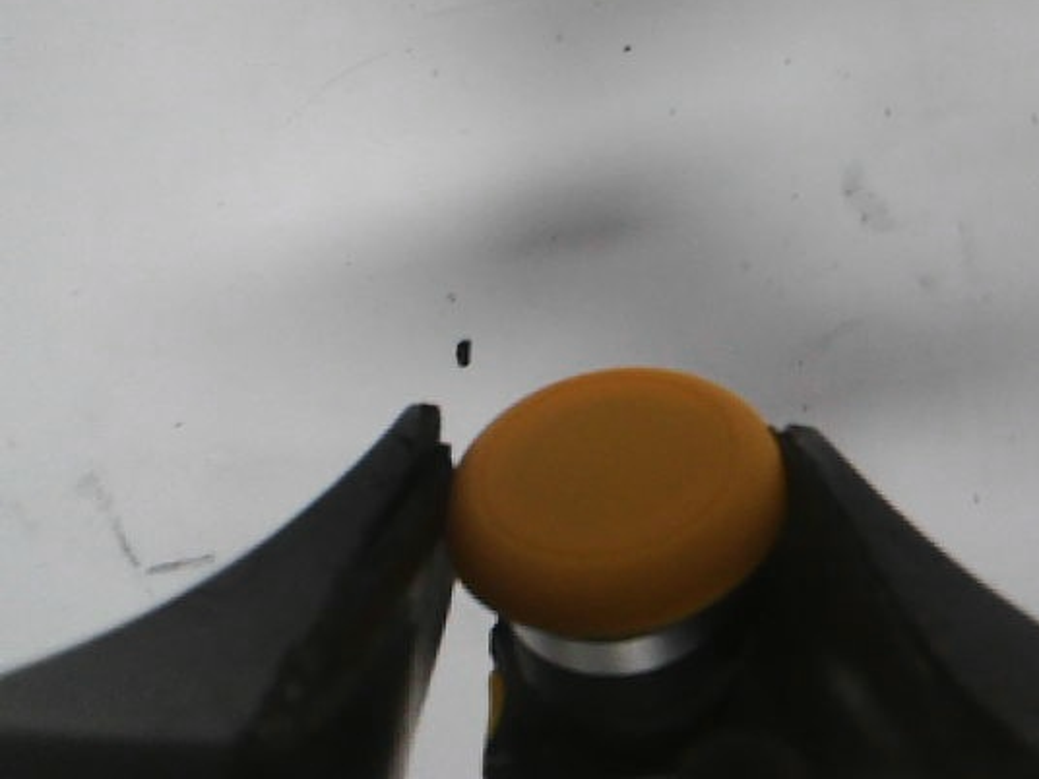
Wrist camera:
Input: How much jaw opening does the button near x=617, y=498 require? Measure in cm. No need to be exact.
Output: 4 centimeters
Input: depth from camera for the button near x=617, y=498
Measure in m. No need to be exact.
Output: 0.10 meters
